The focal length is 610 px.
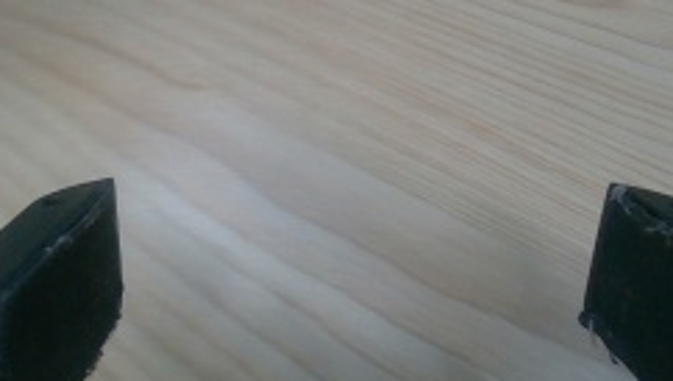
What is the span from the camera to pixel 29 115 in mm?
157

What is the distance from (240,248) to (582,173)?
0.086m

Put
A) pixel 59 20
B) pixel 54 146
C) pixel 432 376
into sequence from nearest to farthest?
pixel 432 376
pixel 54 146
pixel 59 20

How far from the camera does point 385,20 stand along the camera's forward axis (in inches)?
7.14

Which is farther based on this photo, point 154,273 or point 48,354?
point 154,273

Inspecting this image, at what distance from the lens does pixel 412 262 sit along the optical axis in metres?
0.139

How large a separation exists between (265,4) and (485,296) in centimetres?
10.8

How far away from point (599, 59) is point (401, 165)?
69 mm

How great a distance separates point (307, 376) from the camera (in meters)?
0.124

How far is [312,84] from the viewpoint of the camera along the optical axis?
0.546 feet

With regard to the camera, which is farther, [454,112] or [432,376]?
[454,112]

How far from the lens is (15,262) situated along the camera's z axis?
0.068m

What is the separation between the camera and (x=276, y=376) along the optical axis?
123 millimetres

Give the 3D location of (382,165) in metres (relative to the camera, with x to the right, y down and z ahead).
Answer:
(0.011, -0.006, 0.153)

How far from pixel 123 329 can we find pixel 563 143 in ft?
0.381

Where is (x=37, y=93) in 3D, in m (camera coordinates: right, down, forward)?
(-0.083, -0.027, 0.162)

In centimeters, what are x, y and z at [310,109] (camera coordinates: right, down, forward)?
(-0.7, -2.2, 16.2)

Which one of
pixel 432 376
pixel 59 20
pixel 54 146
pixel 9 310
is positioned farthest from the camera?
pixel 59 20

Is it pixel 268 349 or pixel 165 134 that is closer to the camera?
pixel 268 349

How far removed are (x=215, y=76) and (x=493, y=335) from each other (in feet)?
0.323

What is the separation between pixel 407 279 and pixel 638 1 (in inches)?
4.74

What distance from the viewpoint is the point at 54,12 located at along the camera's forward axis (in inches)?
7.05

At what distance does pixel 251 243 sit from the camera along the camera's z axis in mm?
140
